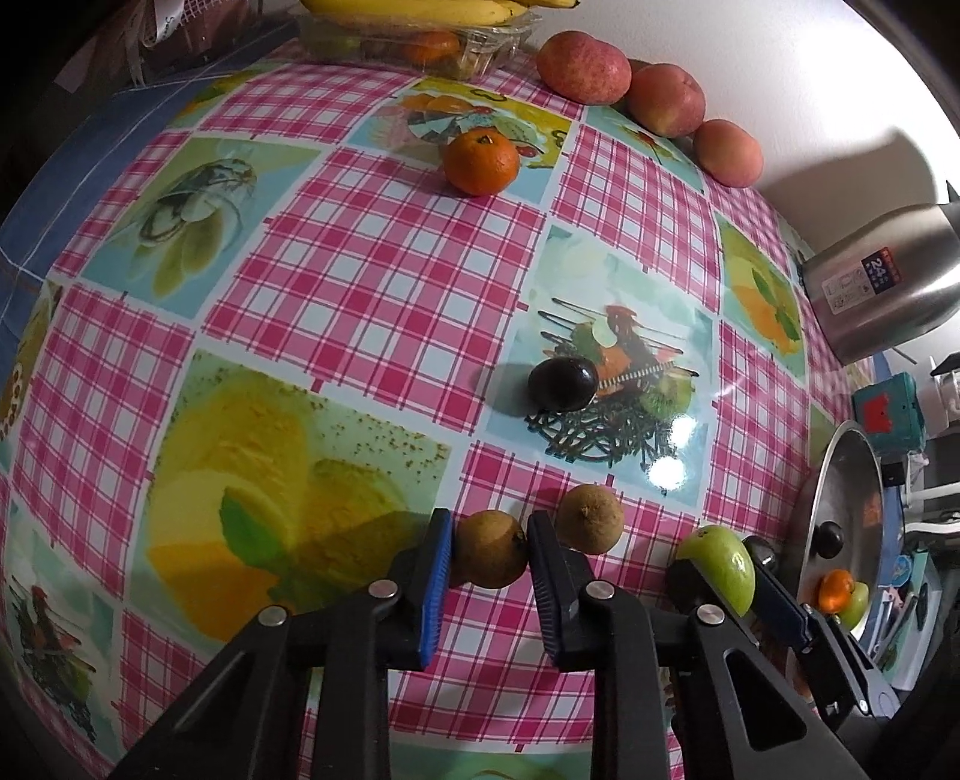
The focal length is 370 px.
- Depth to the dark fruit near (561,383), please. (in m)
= 0.131
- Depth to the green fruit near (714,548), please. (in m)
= 0.124
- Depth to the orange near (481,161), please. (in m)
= 0.136
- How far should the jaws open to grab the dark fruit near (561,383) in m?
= 0.027
